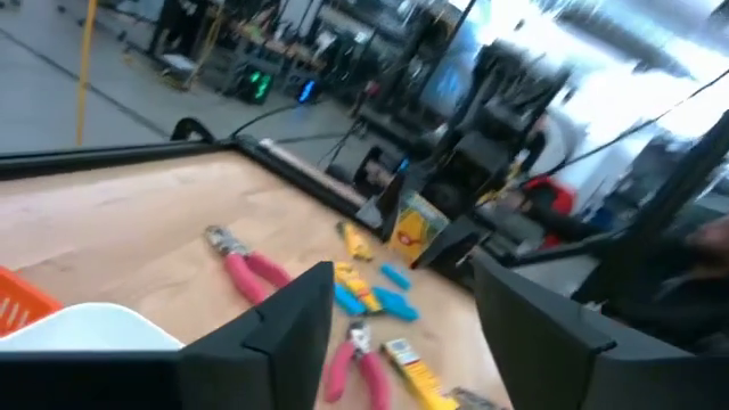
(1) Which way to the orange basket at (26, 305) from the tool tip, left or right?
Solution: left
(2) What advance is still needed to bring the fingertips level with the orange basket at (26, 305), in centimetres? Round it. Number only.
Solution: 8
